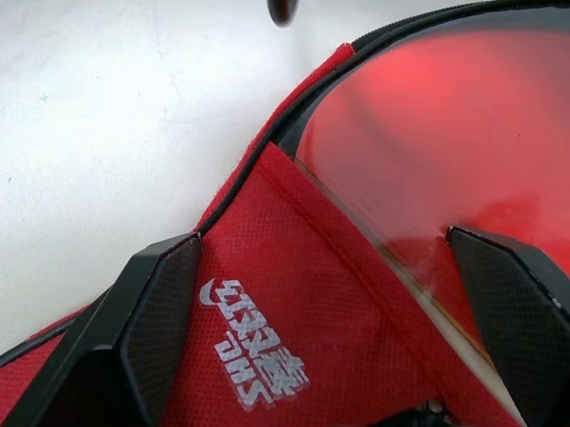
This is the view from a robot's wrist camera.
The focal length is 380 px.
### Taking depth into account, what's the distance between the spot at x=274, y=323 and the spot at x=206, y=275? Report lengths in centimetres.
2.1 centimetres.

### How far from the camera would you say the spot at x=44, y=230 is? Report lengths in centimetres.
12.1 centimetres.

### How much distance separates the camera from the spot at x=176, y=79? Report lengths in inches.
6.0 inches.

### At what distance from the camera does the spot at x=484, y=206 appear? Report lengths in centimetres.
10.5 centimetres.

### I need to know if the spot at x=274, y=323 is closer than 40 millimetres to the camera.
No.

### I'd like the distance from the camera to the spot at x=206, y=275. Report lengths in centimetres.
9.5 centimetres.

